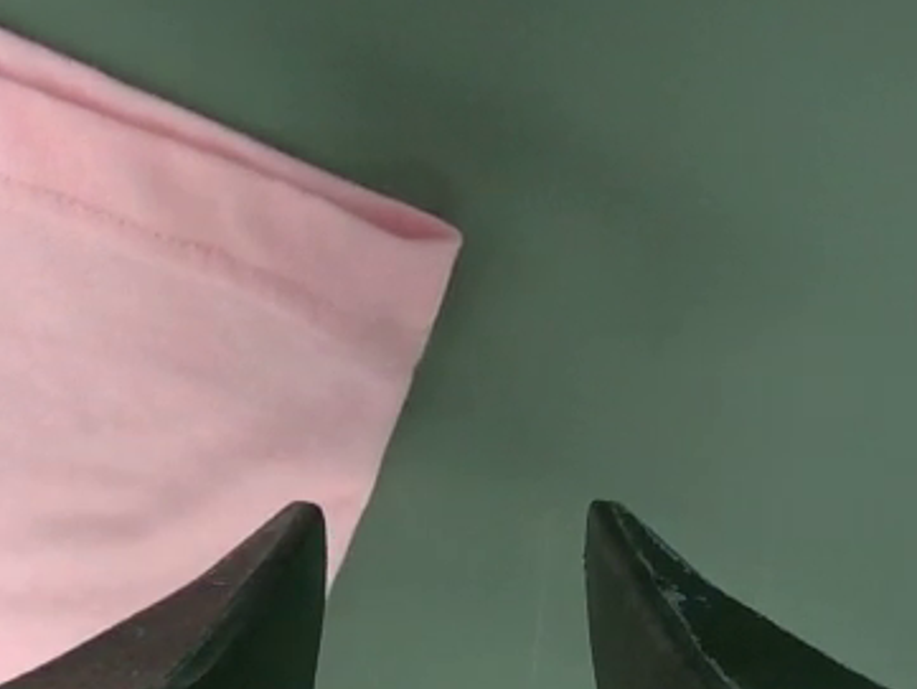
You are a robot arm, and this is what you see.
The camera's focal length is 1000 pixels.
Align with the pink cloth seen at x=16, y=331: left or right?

Left.

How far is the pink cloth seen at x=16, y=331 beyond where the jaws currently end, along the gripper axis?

4.6 centimetres more.

